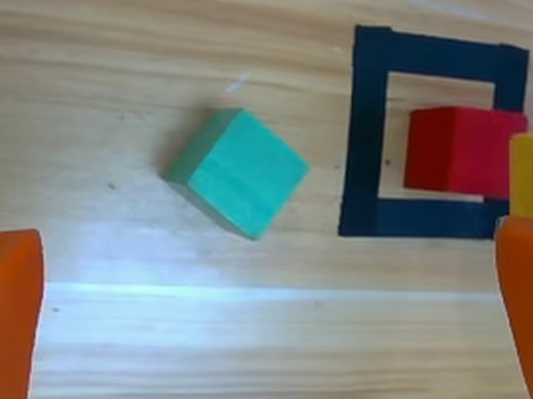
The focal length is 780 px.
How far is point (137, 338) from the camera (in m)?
0.358
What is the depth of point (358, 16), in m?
0.378
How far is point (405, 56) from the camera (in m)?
0.387
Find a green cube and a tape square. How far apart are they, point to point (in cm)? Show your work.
Green cube: at (237, 170), depth ≈ 32.3 cm
Tape square: at (370, 137), depth ≈ 38.5 cm
Offset across the image ≈ 6.9 cm
Depth offset = 38.5 − 32.3 = 6.2 cm
Total distance = √(offset across the image² + depth offset²) = √(6.9² + 6.2²) = 9.3 cm
